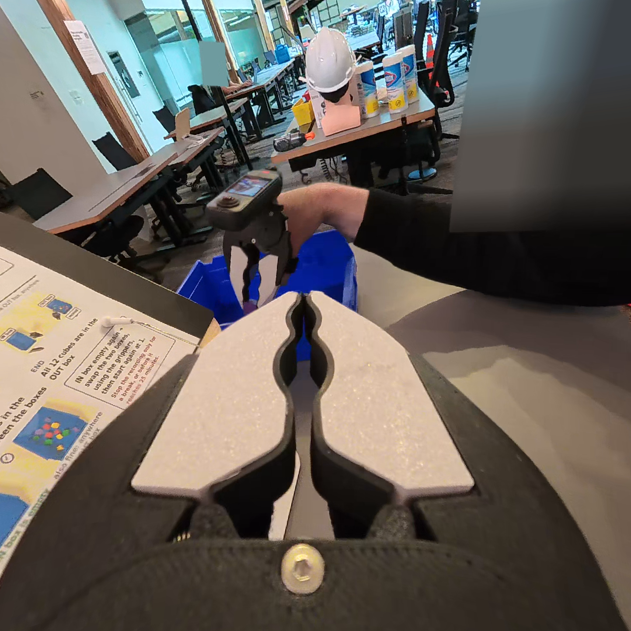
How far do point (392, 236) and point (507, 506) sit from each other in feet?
1.44

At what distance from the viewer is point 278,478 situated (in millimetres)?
70

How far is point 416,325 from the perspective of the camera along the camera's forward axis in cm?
52.1

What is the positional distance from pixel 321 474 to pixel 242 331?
0.05m

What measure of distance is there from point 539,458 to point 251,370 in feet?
1.19

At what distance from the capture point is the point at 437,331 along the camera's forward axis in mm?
501

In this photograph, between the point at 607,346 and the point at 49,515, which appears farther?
the point at 607,346

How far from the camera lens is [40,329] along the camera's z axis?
0.901 feet

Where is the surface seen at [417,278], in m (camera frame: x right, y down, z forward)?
(0.171, -0.061, 0.605)

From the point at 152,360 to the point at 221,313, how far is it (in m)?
0.40

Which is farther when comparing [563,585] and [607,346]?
[607,346]

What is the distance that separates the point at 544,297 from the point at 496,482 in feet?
1.52

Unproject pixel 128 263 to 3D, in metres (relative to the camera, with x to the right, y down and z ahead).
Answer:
(-1.571, -0.433, 2.919)

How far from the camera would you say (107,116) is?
12.634ft

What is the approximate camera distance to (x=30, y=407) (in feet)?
0.78

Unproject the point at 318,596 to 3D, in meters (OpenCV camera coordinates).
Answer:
(0.000, 0.037, 0.046)

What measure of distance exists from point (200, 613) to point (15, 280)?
0.35 m

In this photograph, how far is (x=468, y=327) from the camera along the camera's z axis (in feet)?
1.61

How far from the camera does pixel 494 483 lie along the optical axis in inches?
2.52

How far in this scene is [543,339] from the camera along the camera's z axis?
44.1 cm
